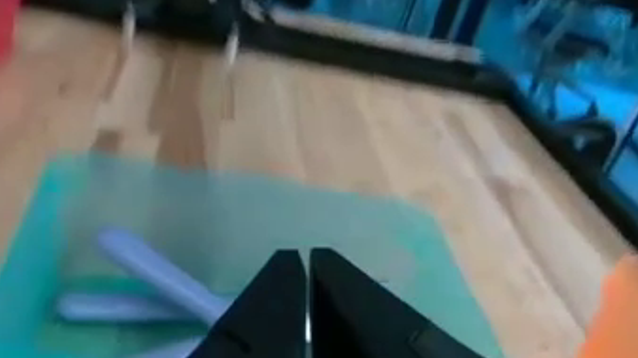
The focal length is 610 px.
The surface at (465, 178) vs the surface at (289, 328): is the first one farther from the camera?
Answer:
Yes.
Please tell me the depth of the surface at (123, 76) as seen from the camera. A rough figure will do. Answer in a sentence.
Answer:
The camera is separated from the surface at (123, 76) by 512 mm.
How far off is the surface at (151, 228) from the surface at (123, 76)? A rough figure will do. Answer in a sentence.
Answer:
The Euclidean distance from the surface at (123, 76) to the surface at (151, 228) measures 256 mm.
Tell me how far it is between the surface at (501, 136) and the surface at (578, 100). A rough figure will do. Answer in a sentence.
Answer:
The straight-line distance between the surface at (501, 136) and the surface at (578, 100) is 3240 mm.
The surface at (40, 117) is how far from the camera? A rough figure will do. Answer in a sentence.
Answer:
The surface at (40, 117) has a depth from the camera of 417 mm.
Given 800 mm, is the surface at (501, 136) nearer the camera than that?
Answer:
Yes.
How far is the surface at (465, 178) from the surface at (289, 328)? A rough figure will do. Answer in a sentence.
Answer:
Measured in 3D, the distance from the surface at (465, 178) to the surface at (289, 328) is 466 mm.
